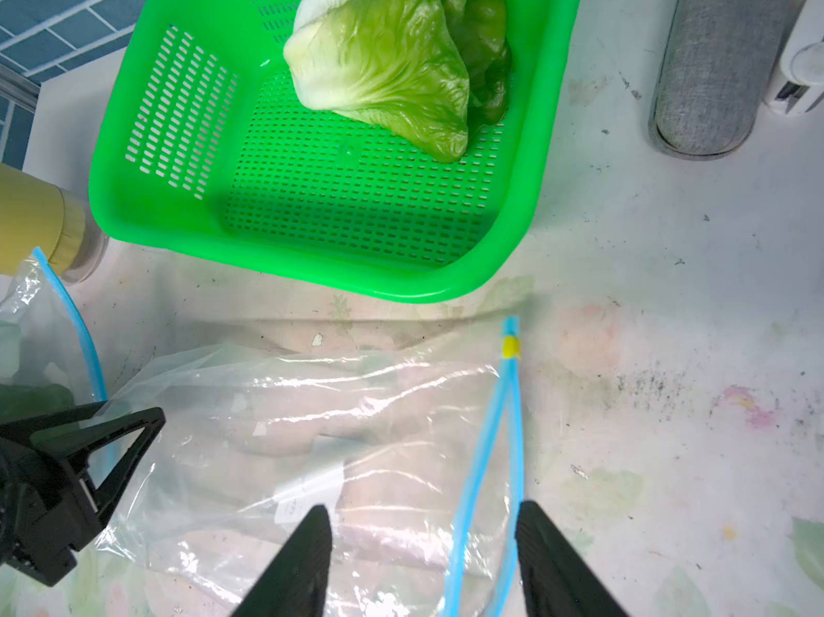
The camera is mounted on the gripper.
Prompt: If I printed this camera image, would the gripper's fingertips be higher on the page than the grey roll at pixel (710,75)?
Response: No.

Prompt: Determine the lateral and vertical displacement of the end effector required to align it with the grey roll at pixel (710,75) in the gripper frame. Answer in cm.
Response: In gripper coordinates, pointing the fingers straight at the grey roll at pixel (710,75) calls for a shift of 17.9 centimetres to the right and 11.6 centimetres up.

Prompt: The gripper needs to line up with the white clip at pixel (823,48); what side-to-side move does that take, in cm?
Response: The TCP must translate sideways to align with the white clip at pixel (823,48), by 23.5 centimetres to the right.

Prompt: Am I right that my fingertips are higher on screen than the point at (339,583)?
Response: Yes.

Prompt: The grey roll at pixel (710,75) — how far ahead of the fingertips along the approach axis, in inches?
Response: Depth-wise, along the approach, the grey roll at pixel (710,75) lies in front of the fingers by 7.6 inches.

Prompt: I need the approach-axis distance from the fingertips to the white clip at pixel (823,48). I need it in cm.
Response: The fingertips would draw level with the white clip at pixel (823,48) after a forward move of 18.6 centimetres.

